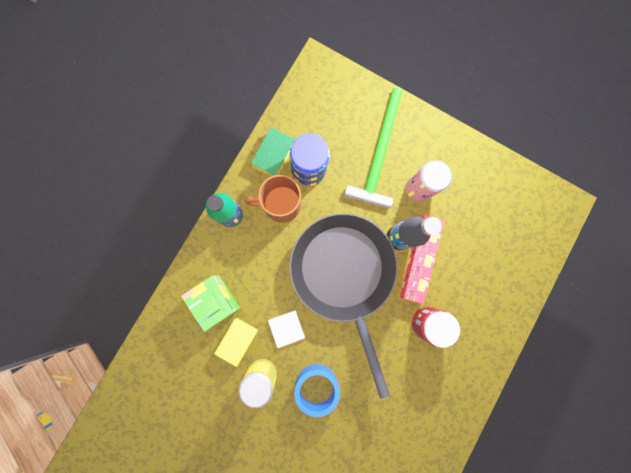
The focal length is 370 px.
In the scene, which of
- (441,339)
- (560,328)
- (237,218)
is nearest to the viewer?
(441,339)

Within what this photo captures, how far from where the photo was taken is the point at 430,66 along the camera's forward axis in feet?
5.567

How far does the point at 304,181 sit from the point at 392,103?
0.940 ft

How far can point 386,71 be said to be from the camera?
1.688m

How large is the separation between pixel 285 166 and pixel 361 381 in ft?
1.735

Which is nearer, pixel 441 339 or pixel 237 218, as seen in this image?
pixel 441 339

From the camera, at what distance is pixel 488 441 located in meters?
1.551

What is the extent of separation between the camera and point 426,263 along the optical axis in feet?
2.716

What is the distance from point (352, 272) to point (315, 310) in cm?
12.6

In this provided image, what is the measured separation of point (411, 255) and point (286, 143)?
0.388 metres

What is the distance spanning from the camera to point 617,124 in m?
1.701

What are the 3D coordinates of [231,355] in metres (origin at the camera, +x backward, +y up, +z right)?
(-0.803, -0.259, -0.184)

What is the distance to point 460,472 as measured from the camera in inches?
32.52

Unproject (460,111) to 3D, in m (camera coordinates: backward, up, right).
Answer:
(-1.681, 0.572, 0.662)

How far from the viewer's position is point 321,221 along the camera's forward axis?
0.828 metres

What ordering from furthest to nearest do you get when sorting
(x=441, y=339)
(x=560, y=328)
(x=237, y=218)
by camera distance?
(x=560, y=328)
(x=237, y=218)
(x=441, y=339)

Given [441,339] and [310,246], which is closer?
[441,339]

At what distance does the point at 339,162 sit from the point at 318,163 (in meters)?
0.149

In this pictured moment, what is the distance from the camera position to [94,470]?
801 mm

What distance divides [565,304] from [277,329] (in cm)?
142.2

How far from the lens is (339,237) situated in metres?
0.862

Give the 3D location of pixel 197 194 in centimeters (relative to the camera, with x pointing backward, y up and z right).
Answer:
(-160.6, 18.4, -51.5)
